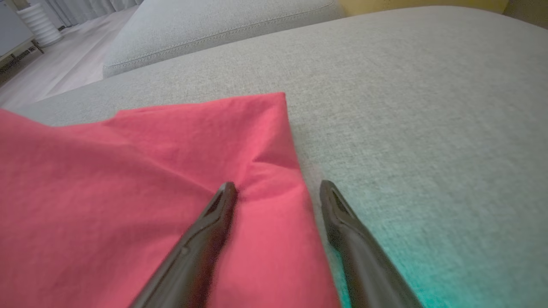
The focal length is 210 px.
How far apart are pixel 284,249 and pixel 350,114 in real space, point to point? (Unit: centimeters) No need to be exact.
9 cm
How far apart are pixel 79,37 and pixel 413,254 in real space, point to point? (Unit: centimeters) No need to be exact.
326 cm
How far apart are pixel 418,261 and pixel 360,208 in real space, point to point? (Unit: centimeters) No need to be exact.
3 cm
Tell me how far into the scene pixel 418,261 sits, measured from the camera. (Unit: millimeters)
76 mm
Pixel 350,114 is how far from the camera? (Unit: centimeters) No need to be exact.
13 cm
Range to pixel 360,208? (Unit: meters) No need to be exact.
0.09 m
